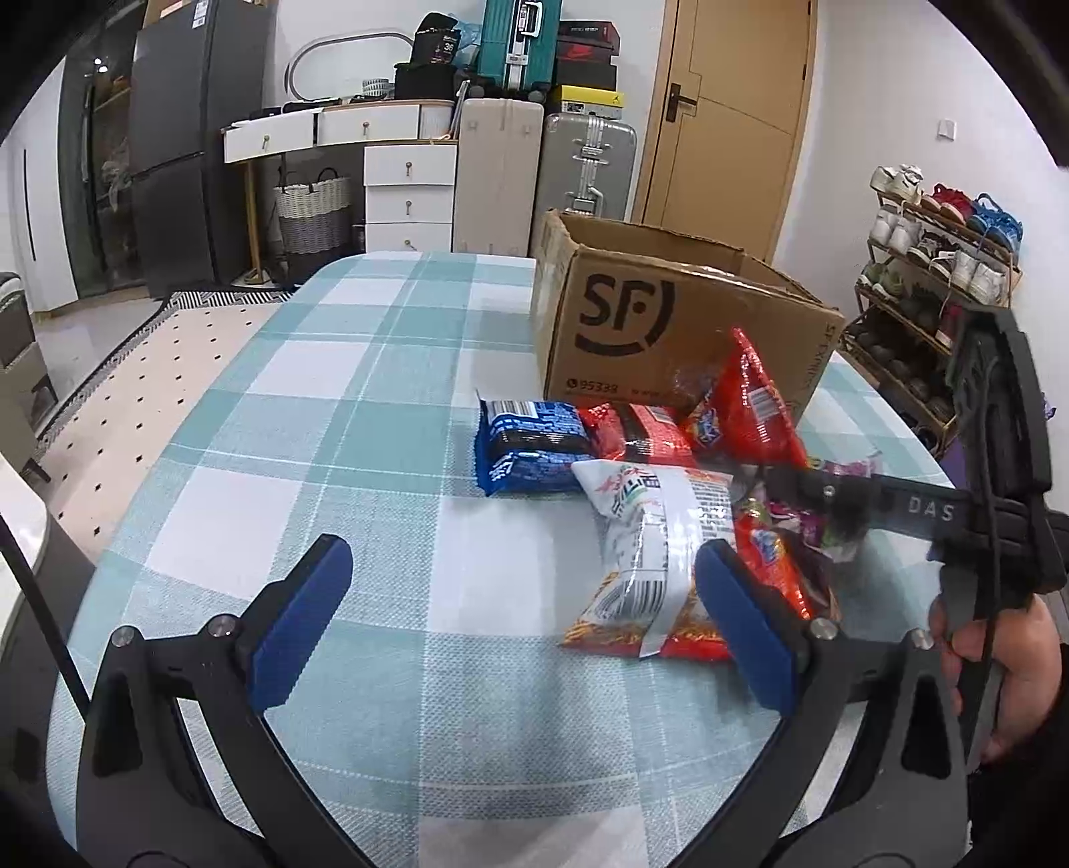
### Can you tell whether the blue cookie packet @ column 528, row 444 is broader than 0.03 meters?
yes

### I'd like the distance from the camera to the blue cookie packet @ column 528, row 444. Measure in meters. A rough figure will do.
0.20 meters

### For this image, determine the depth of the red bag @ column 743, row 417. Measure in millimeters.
199 millimeters

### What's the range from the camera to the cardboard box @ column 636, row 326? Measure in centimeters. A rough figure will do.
22 centimeters

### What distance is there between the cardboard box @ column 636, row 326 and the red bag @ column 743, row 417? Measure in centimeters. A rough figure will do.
8 centimeters

